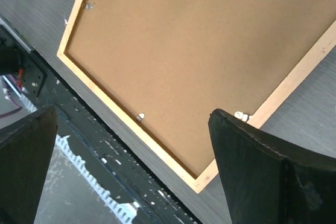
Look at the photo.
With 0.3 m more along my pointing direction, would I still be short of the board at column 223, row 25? No.
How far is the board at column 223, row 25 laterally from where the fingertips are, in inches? 4.3 in right.
